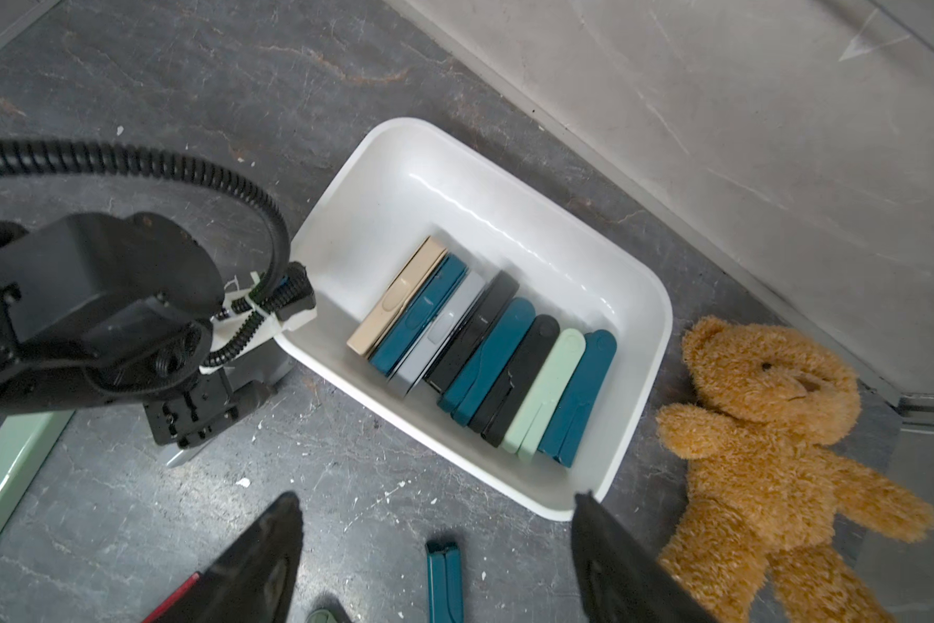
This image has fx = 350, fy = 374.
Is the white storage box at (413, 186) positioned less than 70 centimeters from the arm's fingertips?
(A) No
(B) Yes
(B)
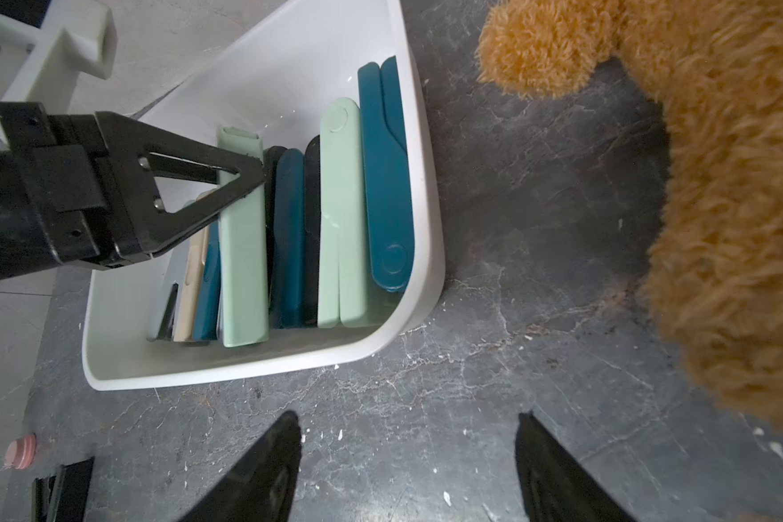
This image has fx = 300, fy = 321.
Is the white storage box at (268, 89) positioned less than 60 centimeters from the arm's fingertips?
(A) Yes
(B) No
(A)
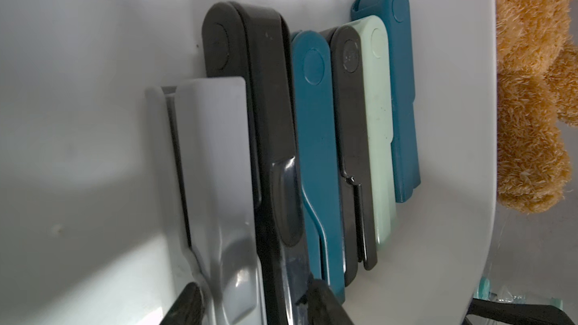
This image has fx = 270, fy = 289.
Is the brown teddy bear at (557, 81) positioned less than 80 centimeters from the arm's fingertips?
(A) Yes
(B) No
(A)
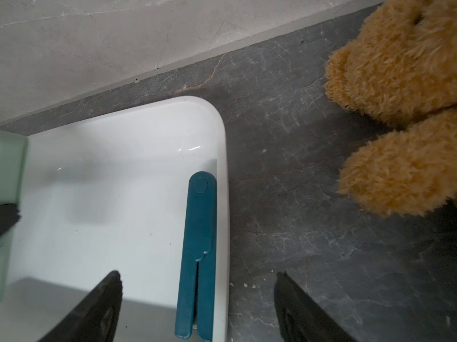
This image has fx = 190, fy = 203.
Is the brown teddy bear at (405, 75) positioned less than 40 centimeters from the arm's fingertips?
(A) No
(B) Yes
(B)
